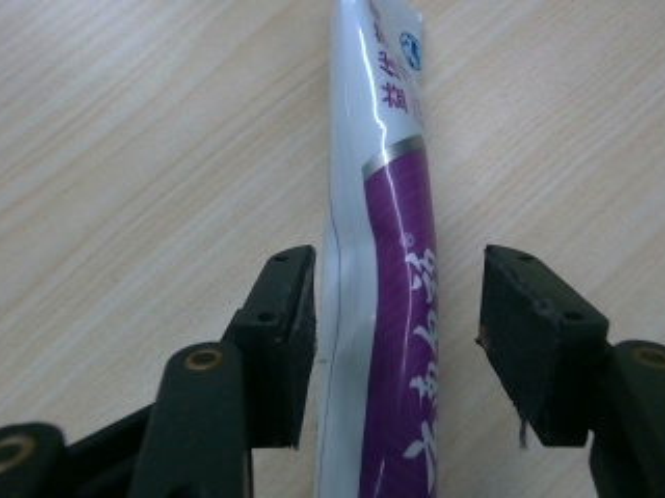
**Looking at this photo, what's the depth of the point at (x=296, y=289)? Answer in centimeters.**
approximately 8.5 cm

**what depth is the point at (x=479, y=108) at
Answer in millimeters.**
approximately 151 mm

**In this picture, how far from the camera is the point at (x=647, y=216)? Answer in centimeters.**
approximately 13.4 cm

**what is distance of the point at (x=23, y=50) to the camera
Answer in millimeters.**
approximately 185 mm

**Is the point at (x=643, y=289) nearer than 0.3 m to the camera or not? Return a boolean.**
true

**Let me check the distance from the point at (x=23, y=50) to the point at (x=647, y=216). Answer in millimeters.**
approximately 235 mm

